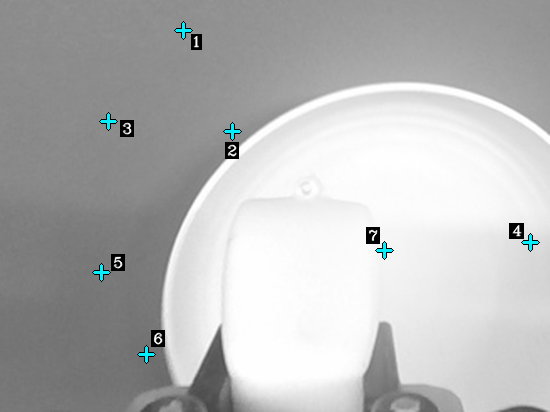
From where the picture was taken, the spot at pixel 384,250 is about 30.1 cm away.
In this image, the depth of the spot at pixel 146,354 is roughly 32.0 cm.
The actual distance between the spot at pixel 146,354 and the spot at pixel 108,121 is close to 11.1 cm.
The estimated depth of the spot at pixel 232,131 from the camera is 29.1 cm.
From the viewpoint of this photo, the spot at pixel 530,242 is 29.3 cm away.
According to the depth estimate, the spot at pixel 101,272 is 30.8 cm from the camera.
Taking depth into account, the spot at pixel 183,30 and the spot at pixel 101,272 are 11.5 cm apart.
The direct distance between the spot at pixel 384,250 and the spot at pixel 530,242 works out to 6.8 cm.
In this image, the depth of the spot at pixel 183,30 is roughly 27.8 cm.
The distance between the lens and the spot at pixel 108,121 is 28.9 cm.
